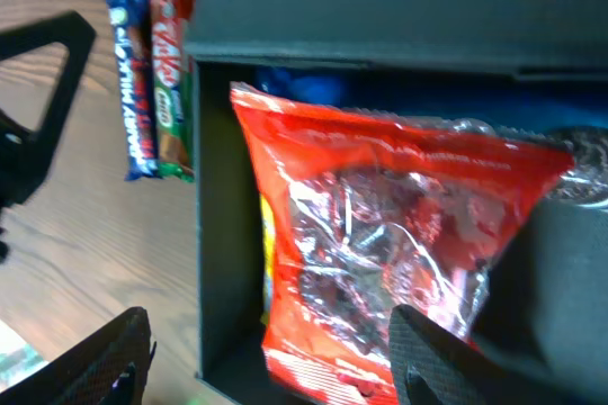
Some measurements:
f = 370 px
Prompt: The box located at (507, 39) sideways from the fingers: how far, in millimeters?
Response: 63 mm right

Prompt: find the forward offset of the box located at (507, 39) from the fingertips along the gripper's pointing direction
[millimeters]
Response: 32 mm

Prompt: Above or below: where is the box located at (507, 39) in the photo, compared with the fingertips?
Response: above

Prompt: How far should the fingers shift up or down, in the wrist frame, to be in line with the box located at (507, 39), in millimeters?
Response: 70 mm up

